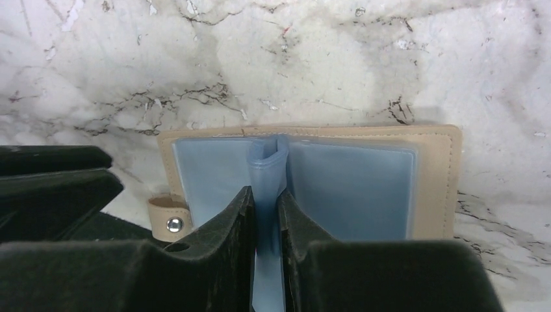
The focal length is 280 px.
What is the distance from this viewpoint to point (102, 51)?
0.543 ft

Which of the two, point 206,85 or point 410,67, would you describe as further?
point 206,85

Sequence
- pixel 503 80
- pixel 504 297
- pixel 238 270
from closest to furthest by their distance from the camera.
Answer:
pixel 238 270, pixel 503 80, pixel 504 297

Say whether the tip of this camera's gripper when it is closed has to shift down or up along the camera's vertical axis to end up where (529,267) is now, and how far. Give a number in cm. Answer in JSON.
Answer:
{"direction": "down", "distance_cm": 3.4}

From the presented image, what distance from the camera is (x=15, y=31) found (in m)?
0.181

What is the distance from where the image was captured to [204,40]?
144mm

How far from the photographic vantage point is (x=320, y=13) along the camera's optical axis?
12.4cm

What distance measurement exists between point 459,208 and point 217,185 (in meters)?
0.125

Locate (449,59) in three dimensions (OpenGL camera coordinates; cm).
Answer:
(7.1, 4.0, -11.5)

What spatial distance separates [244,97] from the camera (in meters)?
0.148

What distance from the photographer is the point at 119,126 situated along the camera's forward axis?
18.2cm

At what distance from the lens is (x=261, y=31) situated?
0.134 meters

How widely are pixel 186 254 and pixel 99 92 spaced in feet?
0.515

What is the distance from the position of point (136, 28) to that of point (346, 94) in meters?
0.120

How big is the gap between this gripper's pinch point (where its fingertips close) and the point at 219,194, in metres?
0.031

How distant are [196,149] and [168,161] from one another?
2.8 centimetres

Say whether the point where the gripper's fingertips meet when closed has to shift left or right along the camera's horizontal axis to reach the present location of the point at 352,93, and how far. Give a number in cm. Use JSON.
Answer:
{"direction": "right", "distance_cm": 4.0}

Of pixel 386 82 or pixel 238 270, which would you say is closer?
pixel 238 270

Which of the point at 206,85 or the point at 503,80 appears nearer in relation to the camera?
the point at 503,80

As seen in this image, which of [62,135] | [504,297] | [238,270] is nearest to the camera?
[238,270]

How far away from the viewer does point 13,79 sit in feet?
0.648

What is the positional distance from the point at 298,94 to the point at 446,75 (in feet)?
0.211

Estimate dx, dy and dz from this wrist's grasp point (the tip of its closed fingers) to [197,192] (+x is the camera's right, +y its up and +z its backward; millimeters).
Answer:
(-42, -2, -20)

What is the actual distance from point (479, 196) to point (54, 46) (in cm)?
25.5

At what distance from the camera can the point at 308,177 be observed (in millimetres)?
142

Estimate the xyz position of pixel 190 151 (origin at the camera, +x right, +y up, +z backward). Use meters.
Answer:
(-0.051, 0.003, -0.165)

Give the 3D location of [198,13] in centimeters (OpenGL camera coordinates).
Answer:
(-3.9, 7.2, -14.0)
